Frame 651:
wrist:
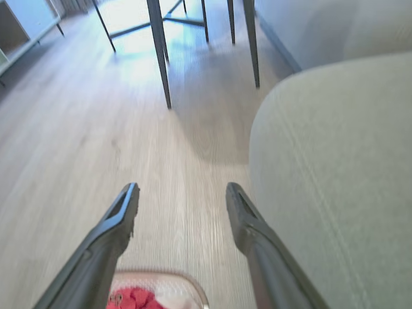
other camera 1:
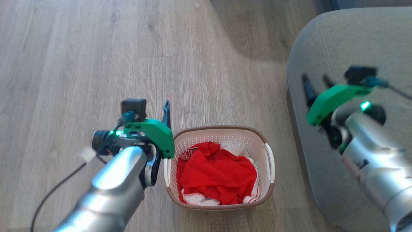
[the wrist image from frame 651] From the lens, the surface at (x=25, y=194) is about 766 millimeters away.
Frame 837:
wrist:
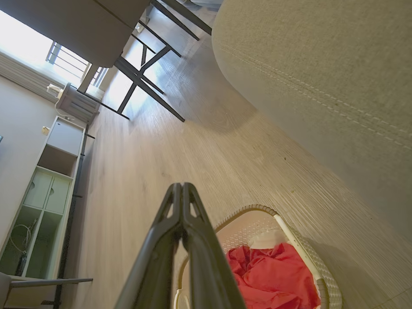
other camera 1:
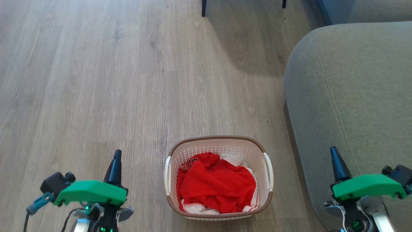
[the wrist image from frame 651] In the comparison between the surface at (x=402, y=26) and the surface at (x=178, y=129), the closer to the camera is the surface at (x=402, y=26).
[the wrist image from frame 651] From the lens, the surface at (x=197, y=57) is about 1219 millimeters away.
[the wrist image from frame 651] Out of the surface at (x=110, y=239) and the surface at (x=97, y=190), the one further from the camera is the surface at (x=97, y=190).
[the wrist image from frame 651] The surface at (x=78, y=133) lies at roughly 958 millimeters from the camera.
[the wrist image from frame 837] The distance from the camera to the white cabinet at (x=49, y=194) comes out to 1628 millimeters.
